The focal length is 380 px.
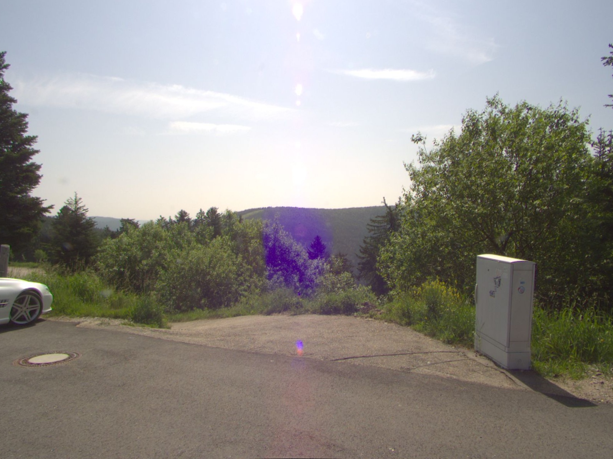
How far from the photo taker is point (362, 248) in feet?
191

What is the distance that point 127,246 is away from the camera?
23.0m

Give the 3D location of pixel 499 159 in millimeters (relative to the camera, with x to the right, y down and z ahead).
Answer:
(5037, -1753, 10001)

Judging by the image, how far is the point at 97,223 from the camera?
28.6 m

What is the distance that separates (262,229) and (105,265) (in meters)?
11.6

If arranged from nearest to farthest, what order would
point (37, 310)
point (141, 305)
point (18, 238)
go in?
point (37, 310), point (141, 305), point (18, 238)

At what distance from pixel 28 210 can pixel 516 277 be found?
20.8m

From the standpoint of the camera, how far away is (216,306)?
15866 millimetres

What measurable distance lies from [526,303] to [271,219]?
15.8 meters

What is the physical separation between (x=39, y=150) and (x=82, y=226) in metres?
11.6

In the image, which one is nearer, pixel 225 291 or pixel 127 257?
pixel 225 291

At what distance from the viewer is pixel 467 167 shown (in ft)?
34.7

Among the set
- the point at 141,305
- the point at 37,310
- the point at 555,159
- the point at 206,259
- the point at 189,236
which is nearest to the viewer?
the point at 37,310

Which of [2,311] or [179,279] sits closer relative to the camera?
[2,311]

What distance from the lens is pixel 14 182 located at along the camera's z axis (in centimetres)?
1640

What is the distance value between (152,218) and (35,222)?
28.9ft

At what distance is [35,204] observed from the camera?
58.5 feet

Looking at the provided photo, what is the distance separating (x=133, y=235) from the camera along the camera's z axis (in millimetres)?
24958

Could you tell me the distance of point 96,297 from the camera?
9.10 meters

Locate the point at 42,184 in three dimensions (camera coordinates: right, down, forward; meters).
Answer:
(-13.06, -2.14, 18.26)

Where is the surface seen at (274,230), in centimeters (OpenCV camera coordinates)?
(-170, 6, 1960)

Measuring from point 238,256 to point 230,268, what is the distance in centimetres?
291

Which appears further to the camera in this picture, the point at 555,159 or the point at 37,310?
the point at 555,159
